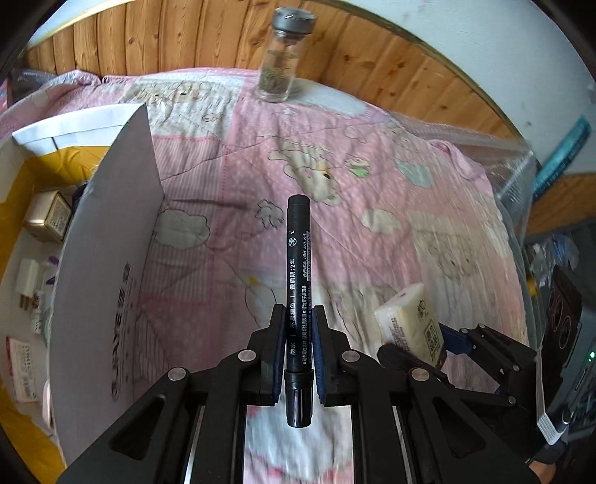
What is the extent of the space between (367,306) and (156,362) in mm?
218

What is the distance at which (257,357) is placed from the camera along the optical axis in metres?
0.08

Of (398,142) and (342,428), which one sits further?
(398,142)

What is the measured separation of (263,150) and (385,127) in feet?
1.03

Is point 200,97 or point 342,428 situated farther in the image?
point 200,97

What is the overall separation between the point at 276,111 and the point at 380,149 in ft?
0.66

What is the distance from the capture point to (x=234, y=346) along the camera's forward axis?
183 millimetres

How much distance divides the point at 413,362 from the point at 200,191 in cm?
25.8

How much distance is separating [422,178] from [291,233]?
1.254 feet

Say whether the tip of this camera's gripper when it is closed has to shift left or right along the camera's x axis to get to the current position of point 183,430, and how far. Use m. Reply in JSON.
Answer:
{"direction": "left", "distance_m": 0.034}

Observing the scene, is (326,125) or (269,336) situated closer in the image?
(269,336)

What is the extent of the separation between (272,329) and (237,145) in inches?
10.59

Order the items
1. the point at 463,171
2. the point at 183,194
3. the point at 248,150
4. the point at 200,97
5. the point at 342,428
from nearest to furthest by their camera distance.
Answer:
the point at 342,428
the point at 183,194
the point at 248,150
the point at 200,97
the point at 463,171

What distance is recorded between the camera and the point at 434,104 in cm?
39.9

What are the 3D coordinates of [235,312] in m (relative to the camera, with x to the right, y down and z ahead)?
(-0.056, 0.054, 0.196)

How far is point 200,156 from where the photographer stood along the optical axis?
25.6 cm

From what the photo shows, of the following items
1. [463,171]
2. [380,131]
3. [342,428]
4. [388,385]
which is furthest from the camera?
[463,171]

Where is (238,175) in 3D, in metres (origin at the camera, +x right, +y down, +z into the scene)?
(-0.072, -0.092, 0.260)

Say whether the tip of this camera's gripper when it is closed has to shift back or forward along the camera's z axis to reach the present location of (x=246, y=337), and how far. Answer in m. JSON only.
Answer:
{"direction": "forward", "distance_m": 0.059}

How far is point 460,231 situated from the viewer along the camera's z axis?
1.172ft

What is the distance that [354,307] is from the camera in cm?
23.1

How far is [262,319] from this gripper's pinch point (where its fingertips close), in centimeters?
8.1

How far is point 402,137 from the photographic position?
1.443ft

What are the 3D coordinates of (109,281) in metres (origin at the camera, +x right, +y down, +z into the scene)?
(-0.125, 0.020, 0.113)

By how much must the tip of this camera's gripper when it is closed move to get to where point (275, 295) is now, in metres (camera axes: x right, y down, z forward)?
(-0.021, 0.006, 0.083)

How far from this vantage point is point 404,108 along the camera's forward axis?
0.43 meters

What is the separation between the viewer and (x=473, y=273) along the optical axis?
32.3 cm
